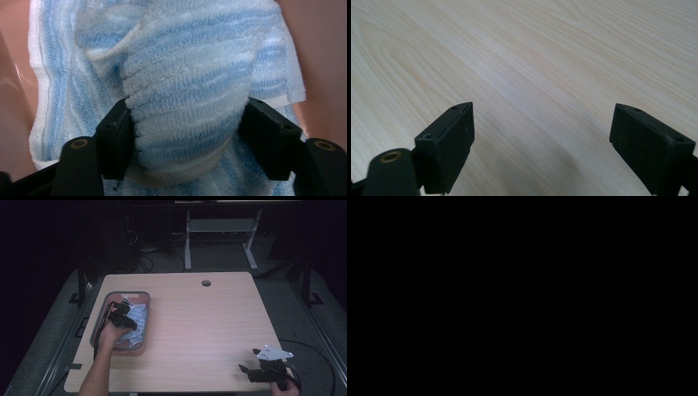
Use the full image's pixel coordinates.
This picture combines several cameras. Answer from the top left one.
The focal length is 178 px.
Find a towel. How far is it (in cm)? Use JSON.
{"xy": [188, 69], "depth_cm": 7.4}
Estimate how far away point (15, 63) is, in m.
0.12
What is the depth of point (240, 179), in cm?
8.9
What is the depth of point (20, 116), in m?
0.12
